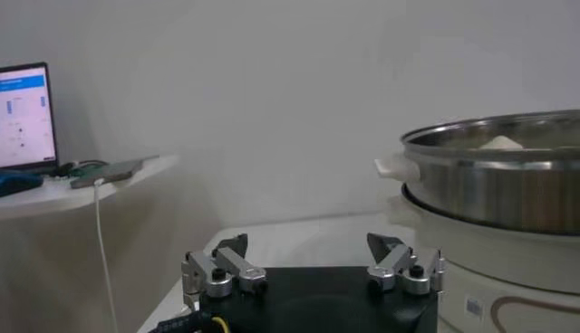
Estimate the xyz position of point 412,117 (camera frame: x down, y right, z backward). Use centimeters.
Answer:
(-12.0, 27.6, -68.3)

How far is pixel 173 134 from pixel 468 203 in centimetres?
67.2

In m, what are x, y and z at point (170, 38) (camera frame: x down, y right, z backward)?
(-0.310, -0.290, -0.701)

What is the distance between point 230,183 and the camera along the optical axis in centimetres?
76.4

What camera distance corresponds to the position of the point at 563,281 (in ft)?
0.817

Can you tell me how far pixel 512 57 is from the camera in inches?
24.85

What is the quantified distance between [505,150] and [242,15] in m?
0.615

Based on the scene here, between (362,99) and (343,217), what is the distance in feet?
0.945

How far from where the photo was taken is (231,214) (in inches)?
30.81

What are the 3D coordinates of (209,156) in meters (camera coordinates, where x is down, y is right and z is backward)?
(-0.033, -0.210, -0.753)

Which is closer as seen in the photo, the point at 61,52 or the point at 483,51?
the point at 483,51

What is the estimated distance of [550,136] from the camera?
42.7cm

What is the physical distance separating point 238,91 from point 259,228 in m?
0.336

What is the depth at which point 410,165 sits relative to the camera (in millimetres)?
343

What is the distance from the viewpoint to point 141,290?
0.856 m

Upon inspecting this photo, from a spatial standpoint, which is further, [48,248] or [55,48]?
[48,248]

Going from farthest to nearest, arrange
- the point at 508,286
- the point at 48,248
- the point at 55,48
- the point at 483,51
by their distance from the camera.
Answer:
the point at 48,248 → the point at 55,48 → the point at 483,51 → the point at 508,286

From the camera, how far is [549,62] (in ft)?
2.045

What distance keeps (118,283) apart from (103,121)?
1.530 feet

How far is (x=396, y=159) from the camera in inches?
14.85

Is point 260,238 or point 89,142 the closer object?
point 260,238

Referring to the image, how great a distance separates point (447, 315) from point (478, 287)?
2.55 inches

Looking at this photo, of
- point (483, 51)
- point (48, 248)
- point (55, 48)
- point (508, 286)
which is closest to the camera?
point (508, 286)
